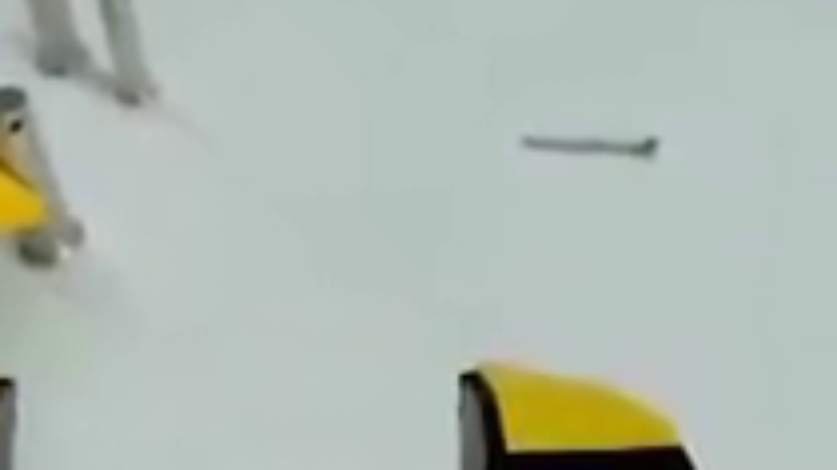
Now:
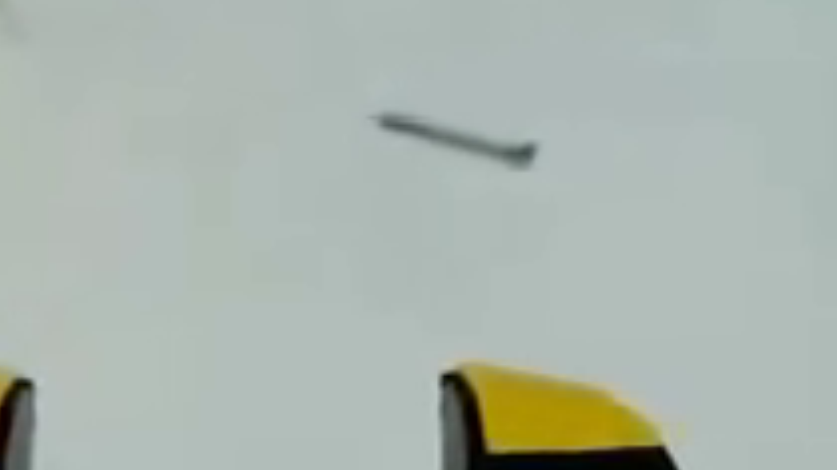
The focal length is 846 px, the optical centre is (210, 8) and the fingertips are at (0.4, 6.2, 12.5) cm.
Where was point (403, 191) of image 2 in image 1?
[550, 200]
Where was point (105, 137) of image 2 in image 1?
[299, 197]
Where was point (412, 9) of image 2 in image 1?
[517, 56]
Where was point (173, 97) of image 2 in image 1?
[344, 156]
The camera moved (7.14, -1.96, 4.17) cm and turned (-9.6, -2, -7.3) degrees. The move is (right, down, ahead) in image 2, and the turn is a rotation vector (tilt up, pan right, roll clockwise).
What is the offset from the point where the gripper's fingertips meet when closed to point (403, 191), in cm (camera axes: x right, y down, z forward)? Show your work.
In image 1: (550, 200)
Lens distortion: too large to triangulate
Depth ~ 23.8 cm
Right of the camera ~ 5.6 cm
Down from the camera ~ 5.3 cm
From the fingertips = (right, down, depth) - fingertips = (5.6, 5.3, 23.8) - (0.4, 6.2, 12.5) = (5.2, -0.9, 11.3) cm
Between the fingers? no
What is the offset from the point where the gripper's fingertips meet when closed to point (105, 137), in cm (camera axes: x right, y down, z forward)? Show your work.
In image 1: (299, 197)
Lens distortion: small
With the camera's turn undone = (299, 197) rotated by (9.6, 2, 7.3) degrees = (311, 64)
Disparity in x = 311 - 105 = 206 px
Pixels from centre = 311 - 210 = 101 px
Depth = (focal length * move right - pixels from centre * move ahead) / disparity = (846 * 7.14 - 101 * 4.17) / 206 = (6040.44 - 421.17) / 206 = 5619.27 / 206 = 27.3 cm
Right of the camera = (x - centre x) * depth / focal length = (105 - 210) * 27.3 / 846 = -3.4 cm
Down from the camera = (y - centre y) * depth / focal length = (137 - 8) * 27.3 / 846 = 4.2 cm
From the fingertips = (right, down, depth) - fingertips = (-3.4, 4.2, 27.3) - (0.4, 6.2, 12.5) = (-3.8, -2.0, 14.8) cm
Between the fingers? no
